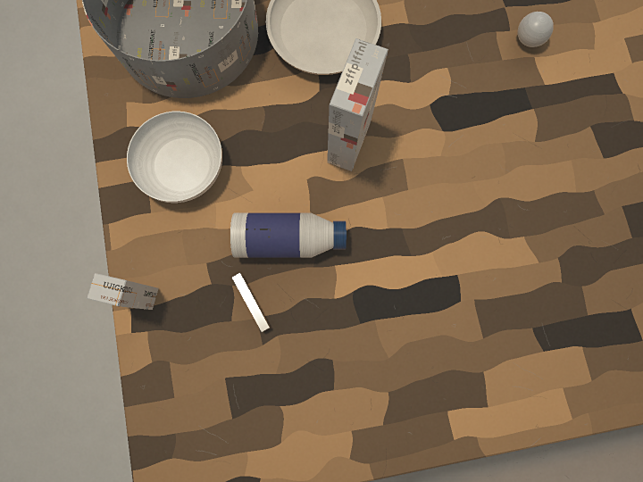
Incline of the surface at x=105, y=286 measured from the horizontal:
0 degrees
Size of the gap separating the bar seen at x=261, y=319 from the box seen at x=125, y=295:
8 centimetres
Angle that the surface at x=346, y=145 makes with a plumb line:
0 degrees
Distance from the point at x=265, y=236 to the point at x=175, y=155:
15 centimetres
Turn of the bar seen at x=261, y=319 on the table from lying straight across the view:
60 degrees
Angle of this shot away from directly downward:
10 degrees
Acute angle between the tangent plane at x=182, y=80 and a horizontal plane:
89 degrees
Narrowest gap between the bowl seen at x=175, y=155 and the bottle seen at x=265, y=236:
4 centimetres
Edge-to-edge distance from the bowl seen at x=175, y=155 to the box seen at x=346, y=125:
11 centimetres
